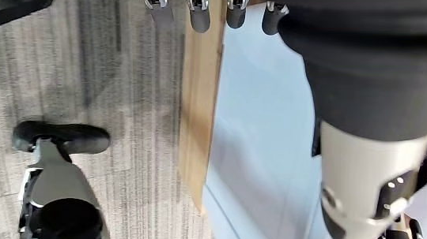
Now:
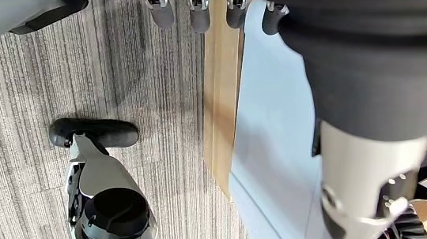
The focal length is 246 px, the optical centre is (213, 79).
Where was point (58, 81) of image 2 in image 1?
[24, 82]
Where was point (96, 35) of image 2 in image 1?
[68, 36]
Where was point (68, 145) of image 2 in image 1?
[31, 150]
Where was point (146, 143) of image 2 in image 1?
[118, 150]
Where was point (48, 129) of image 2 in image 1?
[12, 132]
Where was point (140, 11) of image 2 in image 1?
[118, 13]
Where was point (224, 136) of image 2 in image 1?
[200, 146]
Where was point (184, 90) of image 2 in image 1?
[161, 97]
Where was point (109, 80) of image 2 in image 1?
[81, 82]
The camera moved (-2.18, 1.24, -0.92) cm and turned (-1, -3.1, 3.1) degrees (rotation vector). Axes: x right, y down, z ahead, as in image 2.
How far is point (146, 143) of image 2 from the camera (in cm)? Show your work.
In image 1: (118, 150)
Lens distortion: small
Without the rotation = (118, 150) rotated by (1, 3.1, -3.1) degrees = (137, 149)
Parallax in x = 137 - 146 = -9 px, too small to triangulate
Depth ~ 65.2 cm
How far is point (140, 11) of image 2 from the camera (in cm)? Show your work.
In image 1: (118, 13)
Lens distortion: small
Without the rotation = (118, 13) rotated by (1, 3.1, -3.1) degrees = (129, 15)
Parallax in x = 129 - 140 = -11 px
Pixels from centre = 129 - 213 = -84 px
Depth = (focal length * move right - pixels from centre * move ahead) / parallax = (246 * (-2.18) - (-84) * (-0.92)) / (-11) = (-536.28 - 77.28) / (-11) = -613.56 / (-11) = 55.8 cm
